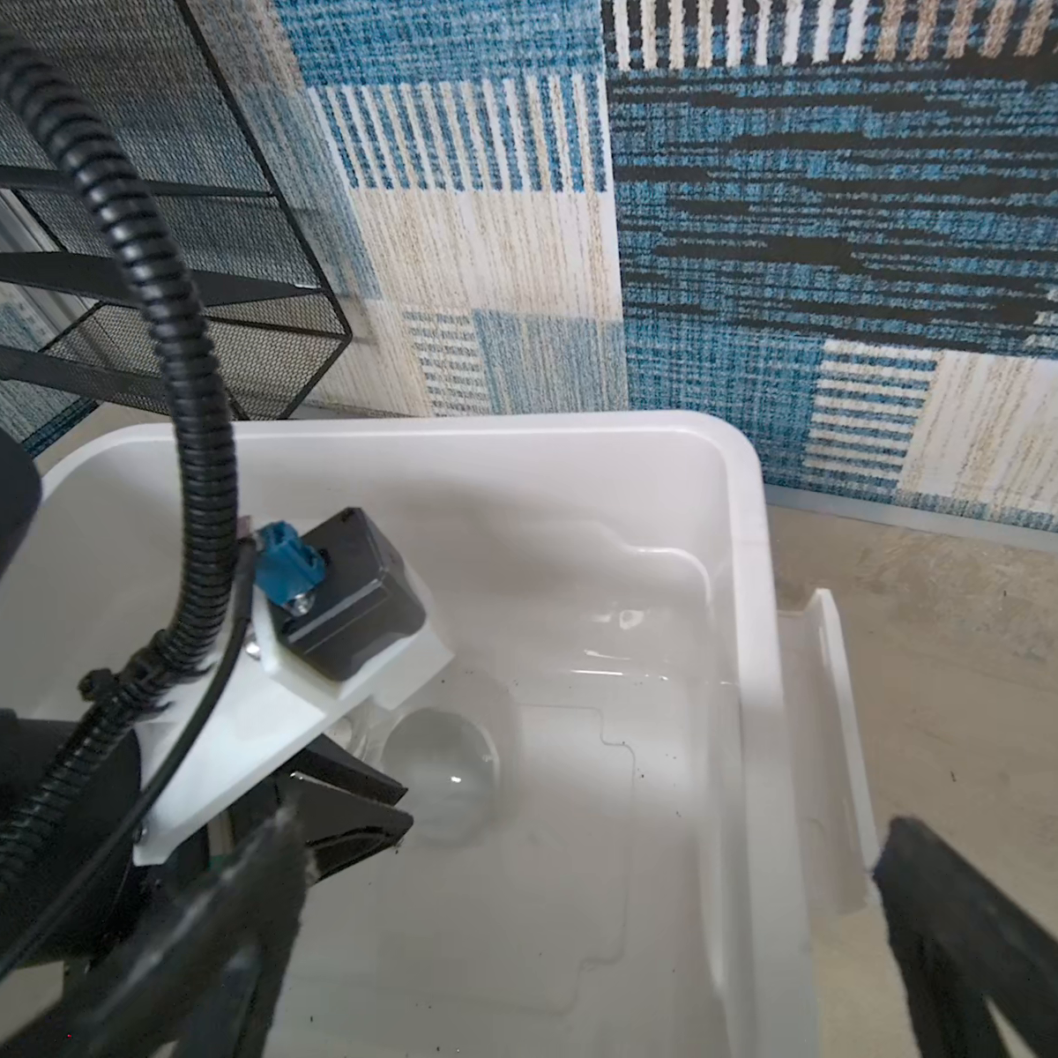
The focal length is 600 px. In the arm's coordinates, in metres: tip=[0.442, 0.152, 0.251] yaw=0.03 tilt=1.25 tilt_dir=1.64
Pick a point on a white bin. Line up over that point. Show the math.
White bin: at (605, 927)
Where the gripper would land: (651, 1043)
Offset right in the picture ≈ -0.019 m
Offset up in the picture ≈ 0.041 m
Picture right, in the arm's axes = (cos(yaw), sin(yaw)) = (cos(0.03), sin(0.03)) = (1.000, 0.030)
Picture up, in the arm's axes = (-sin(yaw), cos(yaw)) = (-0.030, 1.000)
Move = offset right × picture right + offset up × picture up = -0.019 × (1.000, 0.030) + 0.041 × (-0.030, 1.000) = (-0.020, 0.040) m
Goal = tip + move = (0.442, 0.152) + (-0.020, 0.040) = (0.422, 0.192) m
Length of the move = √((-0.020)² + 0.040²) = 0.045 m
Lined up to begin with (within 0.02 m)? 0.045 ≥ 0.02, so no
